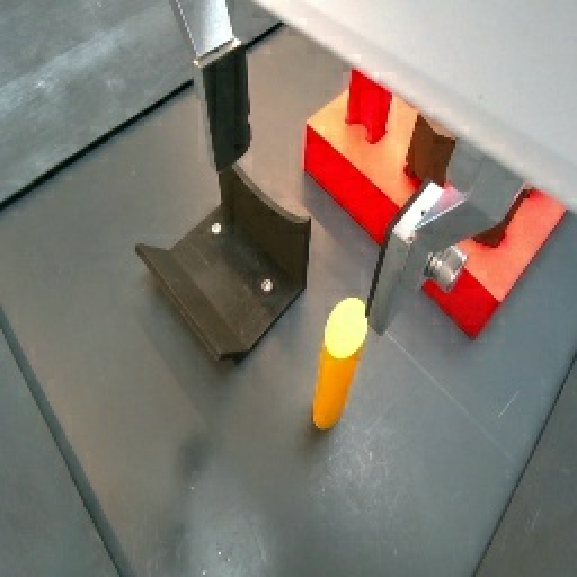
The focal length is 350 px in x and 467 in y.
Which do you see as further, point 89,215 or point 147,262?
point 89,215

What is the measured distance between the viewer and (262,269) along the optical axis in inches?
13.66

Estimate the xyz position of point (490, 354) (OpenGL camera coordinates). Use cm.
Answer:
(18.8, -4.5, -31.5)

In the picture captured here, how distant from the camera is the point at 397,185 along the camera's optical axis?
0.334 m

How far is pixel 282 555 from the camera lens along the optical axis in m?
0.250

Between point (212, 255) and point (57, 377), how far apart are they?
0.526 feet

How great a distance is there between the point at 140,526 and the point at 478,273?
306 mm

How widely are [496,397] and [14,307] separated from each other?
1.469 ft

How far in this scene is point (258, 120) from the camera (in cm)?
45.6

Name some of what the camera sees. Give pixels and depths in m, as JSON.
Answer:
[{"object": "fixture", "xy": [233, 273], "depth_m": 0.345}]

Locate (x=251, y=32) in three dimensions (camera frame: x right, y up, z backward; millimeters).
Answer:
(-46, 291, -530)

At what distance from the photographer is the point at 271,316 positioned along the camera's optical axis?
325 millimetres

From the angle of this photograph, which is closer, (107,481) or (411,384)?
(107,481)

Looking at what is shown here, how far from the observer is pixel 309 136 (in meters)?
0.383

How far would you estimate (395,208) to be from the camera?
32.8 centimetres

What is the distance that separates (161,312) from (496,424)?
0.999 ft

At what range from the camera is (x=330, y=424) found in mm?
280

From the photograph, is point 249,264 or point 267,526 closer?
point 267,526
